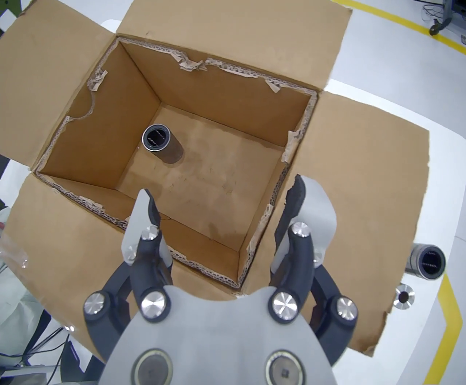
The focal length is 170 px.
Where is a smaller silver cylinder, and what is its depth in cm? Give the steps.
Location: (167, 154)
Edges: (153, 153), (172, 134)
Size in the image = sqrt((172 - 153)^2 + (153 - 134)^2) = 27 px
Real size: about 4.5 cm
Distance from the camera = focal length * real size / size in the image = 170 * 4.5 / 27 = 28.3 cm
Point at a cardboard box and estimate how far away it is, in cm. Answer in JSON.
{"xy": [235, 79], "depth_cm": 22.3}
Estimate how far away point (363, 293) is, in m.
0.139
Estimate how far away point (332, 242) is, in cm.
15.4
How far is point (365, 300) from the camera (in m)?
0.138
